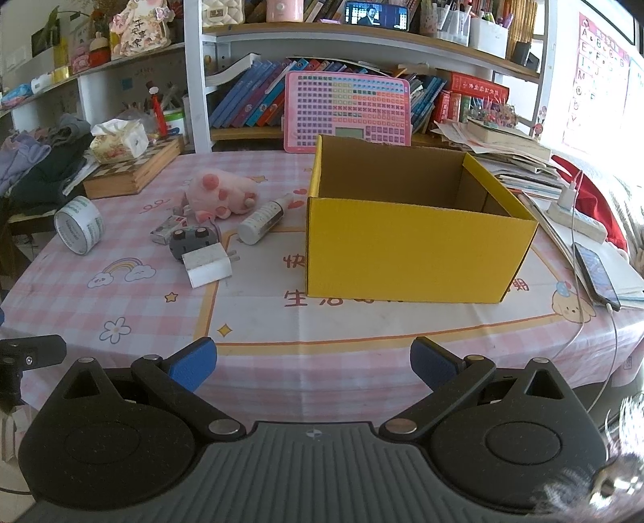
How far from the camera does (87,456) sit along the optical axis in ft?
0.121

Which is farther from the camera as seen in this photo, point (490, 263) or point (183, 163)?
point (183, 163)

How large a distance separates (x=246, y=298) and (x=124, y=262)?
19.8 cm

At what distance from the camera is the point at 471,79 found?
2.188ft

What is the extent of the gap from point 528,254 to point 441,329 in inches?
10.29

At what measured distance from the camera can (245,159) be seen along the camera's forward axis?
0.656 meters

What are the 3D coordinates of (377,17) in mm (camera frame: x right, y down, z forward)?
(157, -600, 519)

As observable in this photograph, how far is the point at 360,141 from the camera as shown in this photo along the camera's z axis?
0.411m

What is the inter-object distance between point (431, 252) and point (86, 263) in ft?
1.511

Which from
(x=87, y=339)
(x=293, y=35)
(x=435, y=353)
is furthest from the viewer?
(x=293, y=35)

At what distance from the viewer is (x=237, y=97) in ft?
2.288

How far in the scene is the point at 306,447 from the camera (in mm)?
49

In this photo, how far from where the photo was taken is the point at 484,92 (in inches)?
26.86

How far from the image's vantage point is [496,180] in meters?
0.323

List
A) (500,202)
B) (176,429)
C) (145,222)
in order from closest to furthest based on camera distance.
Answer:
(176,429), (500,202), (145,222)

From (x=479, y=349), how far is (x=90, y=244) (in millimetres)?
527

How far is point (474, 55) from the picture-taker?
21.81 inches

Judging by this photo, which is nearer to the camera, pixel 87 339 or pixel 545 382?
pixel 545 382

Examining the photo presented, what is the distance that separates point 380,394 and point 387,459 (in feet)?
0.809

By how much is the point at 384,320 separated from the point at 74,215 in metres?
0.435

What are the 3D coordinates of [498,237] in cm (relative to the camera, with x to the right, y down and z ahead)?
(18.6, -3.1, 25.8)

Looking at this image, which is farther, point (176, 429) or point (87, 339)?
point (87, 339)

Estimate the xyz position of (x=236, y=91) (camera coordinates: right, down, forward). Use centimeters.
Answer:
(-20.2, -47.2, 68.7)
